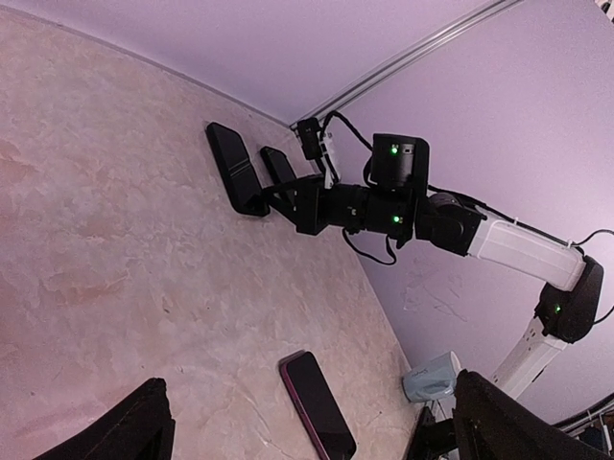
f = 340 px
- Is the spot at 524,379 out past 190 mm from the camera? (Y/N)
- Y
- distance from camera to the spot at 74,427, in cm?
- 15.0 cm
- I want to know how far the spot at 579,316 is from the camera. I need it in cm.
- 35.0 cm
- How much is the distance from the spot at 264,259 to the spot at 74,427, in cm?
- 31.2 cm
